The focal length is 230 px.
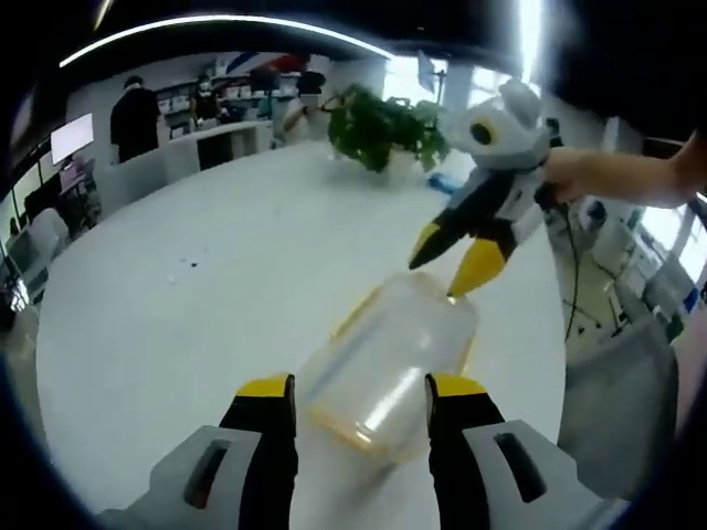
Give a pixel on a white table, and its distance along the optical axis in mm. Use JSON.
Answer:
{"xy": [220, 288], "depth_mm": 301}

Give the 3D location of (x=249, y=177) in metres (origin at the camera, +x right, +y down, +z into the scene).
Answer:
(-0.362, -0.286, 0.665)

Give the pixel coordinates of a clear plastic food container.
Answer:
[392,370]

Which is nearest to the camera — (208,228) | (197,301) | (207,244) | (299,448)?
(299,448)

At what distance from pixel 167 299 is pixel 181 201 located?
1.365ft

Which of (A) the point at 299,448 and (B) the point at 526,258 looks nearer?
(A) the point at 299,448

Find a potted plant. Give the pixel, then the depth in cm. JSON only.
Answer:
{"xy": [380, 129], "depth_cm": 54.1}

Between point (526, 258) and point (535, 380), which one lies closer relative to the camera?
point (535, 380)

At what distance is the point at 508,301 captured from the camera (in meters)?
0.335

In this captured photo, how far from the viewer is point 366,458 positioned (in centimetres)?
16.0

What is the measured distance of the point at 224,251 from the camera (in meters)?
0.367

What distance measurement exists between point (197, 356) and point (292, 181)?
0.558 metres

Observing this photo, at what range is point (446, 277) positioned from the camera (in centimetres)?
37.2

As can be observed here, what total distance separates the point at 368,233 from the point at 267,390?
0.385 meters

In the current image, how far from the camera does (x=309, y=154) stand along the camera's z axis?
0.929m

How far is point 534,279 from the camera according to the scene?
0.390 metres

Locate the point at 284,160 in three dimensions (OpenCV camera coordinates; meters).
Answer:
(-0.299, -0.411, 0.827)

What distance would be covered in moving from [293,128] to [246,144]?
6.248 ft

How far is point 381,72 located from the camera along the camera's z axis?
12.754ft

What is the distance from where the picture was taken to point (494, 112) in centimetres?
13.5
